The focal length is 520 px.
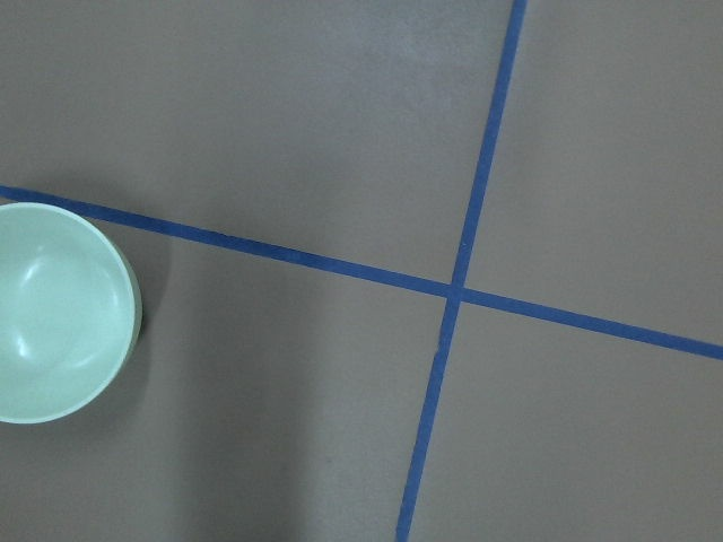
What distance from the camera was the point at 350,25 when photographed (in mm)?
375

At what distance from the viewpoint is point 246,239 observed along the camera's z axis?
1.221 ft

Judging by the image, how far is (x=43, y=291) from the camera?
360 millimetres

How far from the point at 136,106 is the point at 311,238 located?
15.6 centimetres

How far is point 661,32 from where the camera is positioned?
379mm

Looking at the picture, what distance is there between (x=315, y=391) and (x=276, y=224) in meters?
0.123

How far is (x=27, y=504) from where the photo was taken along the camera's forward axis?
0.368m

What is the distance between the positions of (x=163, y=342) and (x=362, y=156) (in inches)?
7.64

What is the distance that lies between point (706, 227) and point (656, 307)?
69 millimetres

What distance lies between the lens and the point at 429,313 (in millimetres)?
374

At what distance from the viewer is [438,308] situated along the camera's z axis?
0.374m

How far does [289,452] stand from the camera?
371 millimetres

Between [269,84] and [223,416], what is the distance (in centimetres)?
23.9

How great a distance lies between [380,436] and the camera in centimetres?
37.3

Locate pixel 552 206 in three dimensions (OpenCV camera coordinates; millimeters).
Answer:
(137, -46, 376)

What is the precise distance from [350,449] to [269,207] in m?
0.183

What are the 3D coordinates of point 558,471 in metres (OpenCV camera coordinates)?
(0.140, 0.145, 0.374)

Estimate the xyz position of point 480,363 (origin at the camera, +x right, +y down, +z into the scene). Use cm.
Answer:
(8.4, 6.7, 37.4)
